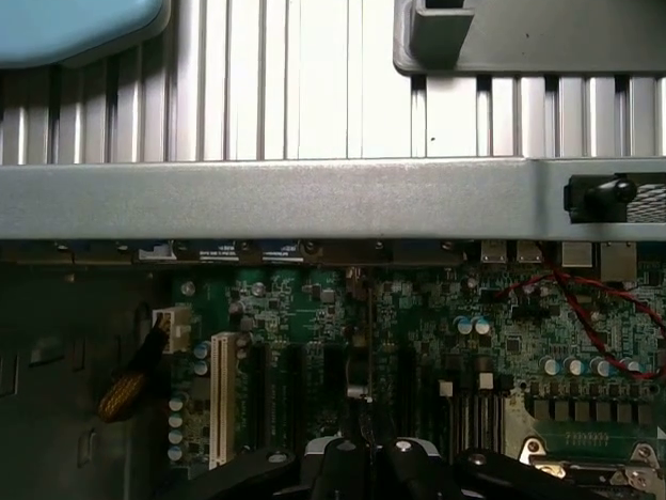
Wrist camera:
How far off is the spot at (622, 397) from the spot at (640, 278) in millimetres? 64 millimeters.
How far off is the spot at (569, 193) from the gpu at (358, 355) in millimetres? 163 millimeters.
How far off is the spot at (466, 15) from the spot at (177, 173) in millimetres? 191 millimeters.
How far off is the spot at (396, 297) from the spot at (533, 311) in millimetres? 71 millimeters.
